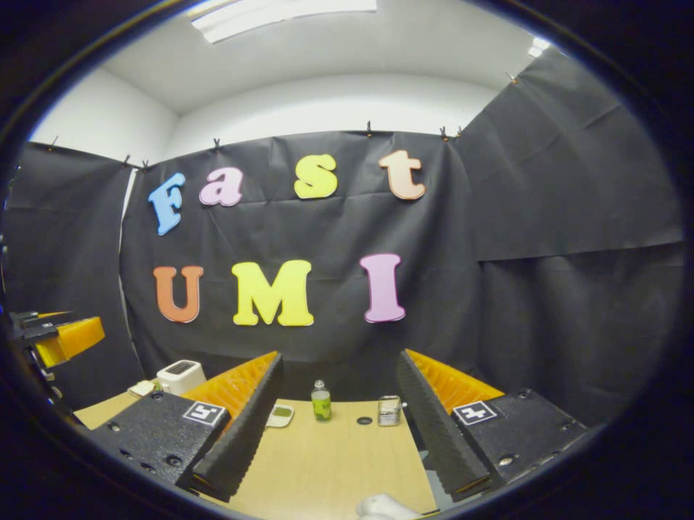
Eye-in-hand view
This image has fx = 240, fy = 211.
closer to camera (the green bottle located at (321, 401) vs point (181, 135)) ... green bottle located at (321, 401)
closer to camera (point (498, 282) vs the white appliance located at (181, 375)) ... white appliance located at (181, 375)
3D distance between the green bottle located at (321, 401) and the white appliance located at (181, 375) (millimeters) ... 540
